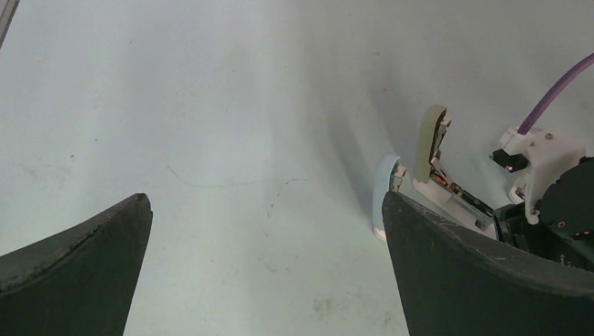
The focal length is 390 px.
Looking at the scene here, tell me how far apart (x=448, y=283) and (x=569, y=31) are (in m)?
0.82

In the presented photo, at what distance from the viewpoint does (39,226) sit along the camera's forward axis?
1.280 feet

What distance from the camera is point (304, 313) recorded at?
39.7 cm

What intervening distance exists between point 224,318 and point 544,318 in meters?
0.36

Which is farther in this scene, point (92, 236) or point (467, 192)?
point (467, 192)

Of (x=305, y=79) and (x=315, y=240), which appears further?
(x=305, y=79)

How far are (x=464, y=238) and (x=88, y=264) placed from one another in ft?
0.30

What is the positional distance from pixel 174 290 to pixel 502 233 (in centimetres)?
30.7

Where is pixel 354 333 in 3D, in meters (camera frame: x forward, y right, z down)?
(0.397, 0.056, 0.163)

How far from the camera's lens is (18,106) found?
452 mm

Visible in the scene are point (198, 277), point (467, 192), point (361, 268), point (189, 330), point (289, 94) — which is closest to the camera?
point (189, 330)

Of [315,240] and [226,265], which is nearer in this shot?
[226,265]

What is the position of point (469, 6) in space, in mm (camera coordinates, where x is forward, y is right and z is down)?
(708, 308, -288)

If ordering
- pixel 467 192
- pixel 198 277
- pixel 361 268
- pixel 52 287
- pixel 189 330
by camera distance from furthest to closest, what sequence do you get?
1. pixel 467 192
2. pixel 361 268
3. pixel 198 277
4. pixel 189 330
5. pixel 52 287

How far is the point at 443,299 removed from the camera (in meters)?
0.10

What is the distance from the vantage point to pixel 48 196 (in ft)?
1.33

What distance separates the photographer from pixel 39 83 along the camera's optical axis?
472mm

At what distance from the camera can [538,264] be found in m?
0.09

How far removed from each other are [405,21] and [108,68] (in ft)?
1.54

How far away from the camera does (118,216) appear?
0.11m

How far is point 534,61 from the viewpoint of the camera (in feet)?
2.17

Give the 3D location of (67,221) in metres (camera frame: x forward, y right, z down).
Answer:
(0.398, -0.241, 0.056)

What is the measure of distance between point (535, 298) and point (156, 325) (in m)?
0.37
